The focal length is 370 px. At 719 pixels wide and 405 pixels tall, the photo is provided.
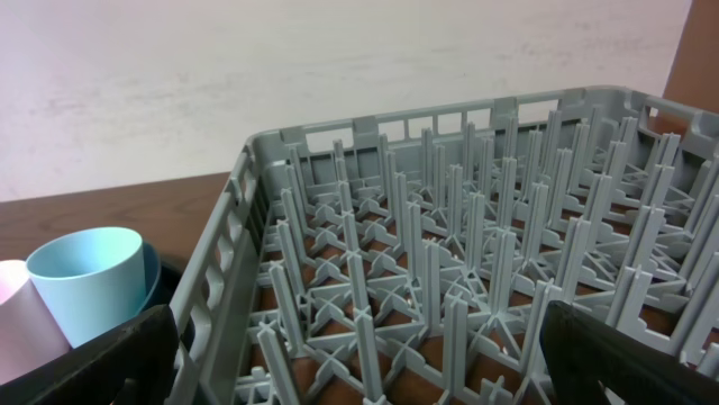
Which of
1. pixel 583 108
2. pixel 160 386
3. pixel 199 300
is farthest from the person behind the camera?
pixel 583 108

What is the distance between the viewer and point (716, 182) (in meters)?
0.335

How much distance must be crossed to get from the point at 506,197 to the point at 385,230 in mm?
128

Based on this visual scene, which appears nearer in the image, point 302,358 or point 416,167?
point 302,358

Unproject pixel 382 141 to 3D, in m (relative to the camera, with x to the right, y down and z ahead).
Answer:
(0.034, -0.078, 0.476)

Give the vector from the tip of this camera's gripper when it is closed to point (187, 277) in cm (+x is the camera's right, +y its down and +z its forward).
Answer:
(-10.8, 1.4, 13.7)

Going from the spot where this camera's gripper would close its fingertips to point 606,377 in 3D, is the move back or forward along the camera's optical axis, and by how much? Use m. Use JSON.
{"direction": "back", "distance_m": 0.024}

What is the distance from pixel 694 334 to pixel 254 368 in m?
0.296

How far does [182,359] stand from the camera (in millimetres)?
200

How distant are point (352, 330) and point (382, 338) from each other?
25 millimetres

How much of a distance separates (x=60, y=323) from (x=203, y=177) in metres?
0.365

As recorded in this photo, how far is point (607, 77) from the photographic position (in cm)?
59.1

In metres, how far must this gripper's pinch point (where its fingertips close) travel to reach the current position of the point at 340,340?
0.199

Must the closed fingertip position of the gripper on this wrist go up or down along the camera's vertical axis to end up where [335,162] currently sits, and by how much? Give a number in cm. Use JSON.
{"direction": "up", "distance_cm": 8.4}

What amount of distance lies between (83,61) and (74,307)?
1.405ft

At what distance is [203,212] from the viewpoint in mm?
510

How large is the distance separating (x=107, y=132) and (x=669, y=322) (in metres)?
0.731

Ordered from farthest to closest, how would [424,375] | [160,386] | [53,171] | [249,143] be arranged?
[53,171] > [249,143] > [424,375] > [160,386]

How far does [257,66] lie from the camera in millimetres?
545

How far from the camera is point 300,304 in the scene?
318 millimetres

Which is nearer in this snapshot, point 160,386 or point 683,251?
point 160,386

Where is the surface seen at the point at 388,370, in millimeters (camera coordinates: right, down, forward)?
(23, 123, 263)

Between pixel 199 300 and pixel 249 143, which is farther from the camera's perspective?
pixel 249 143

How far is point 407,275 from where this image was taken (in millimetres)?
329

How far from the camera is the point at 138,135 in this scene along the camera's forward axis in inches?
22.88

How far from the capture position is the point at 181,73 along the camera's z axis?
1.780 feet

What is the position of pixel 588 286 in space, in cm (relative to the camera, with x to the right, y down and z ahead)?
(19.4, 7.2, 30.3)
